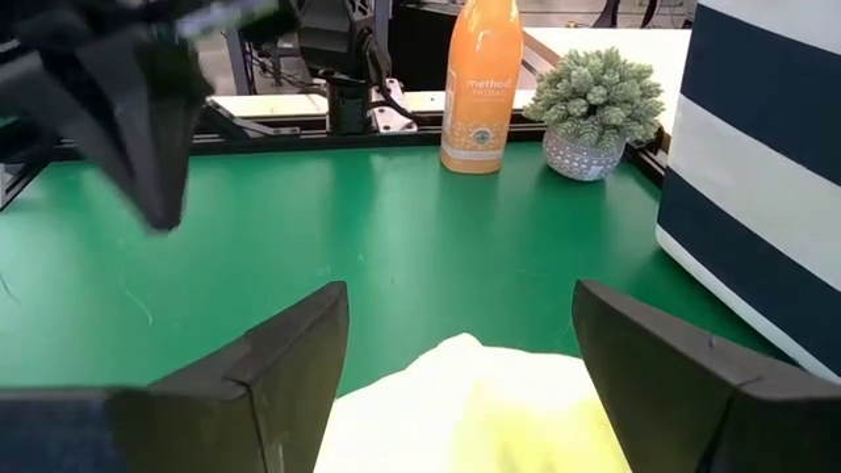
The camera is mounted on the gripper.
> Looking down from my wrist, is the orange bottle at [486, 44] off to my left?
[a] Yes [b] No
[b]
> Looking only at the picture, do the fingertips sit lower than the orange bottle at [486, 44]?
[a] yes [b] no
[a]
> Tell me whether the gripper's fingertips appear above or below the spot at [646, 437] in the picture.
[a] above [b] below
[a]
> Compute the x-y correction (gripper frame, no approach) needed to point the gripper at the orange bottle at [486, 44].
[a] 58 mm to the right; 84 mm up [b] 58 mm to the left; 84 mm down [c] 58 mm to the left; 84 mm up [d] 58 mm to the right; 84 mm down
[a]
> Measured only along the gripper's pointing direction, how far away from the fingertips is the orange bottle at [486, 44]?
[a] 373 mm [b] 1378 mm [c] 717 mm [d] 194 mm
[a]
